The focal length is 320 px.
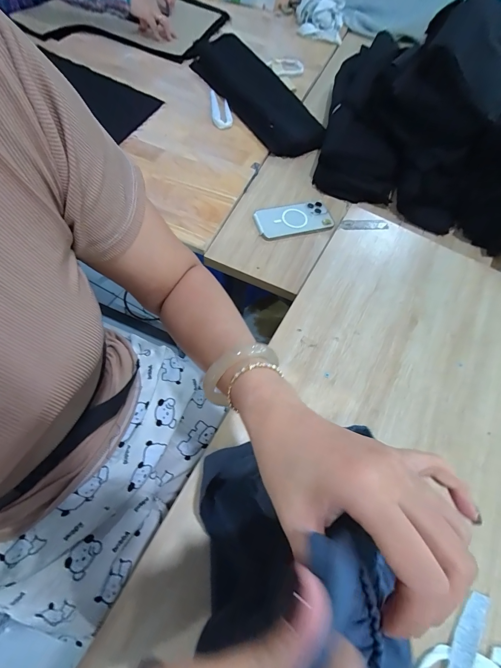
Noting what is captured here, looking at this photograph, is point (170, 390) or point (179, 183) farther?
point (179, 183)

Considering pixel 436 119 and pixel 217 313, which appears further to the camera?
pixel 436 119

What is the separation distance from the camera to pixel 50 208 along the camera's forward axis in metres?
0.206

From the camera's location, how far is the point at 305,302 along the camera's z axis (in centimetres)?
53.8

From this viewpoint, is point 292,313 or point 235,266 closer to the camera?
point 292,313

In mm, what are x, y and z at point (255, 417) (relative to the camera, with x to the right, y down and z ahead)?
(3, 55, 214)

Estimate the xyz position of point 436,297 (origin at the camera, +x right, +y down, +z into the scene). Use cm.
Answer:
(32.2, -6.3, 55.7)

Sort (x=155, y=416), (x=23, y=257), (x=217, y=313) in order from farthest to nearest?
(x=155, y=416) > (x=217, y=313) > (x=23, y=257)

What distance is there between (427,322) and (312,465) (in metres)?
0.461

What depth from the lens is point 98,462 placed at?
359mm

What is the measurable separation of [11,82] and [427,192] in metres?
0.784

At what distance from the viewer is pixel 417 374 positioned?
0.506m

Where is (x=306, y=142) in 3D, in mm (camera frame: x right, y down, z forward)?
(135, -462, 773)

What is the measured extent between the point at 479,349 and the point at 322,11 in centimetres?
117.7

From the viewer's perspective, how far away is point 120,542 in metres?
0.396

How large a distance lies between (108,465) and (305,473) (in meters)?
0.297

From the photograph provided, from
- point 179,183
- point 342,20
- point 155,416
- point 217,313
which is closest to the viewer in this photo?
point 217,313

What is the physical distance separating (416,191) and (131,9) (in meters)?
0.860

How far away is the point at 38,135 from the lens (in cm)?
18.2

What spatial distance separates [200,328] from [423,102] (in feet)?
2.291

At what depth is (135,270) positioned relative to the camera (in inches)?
11.83

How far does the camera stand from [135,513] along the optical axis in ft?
1.384

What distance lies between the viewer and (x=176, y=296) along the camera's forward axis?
32.7 cm
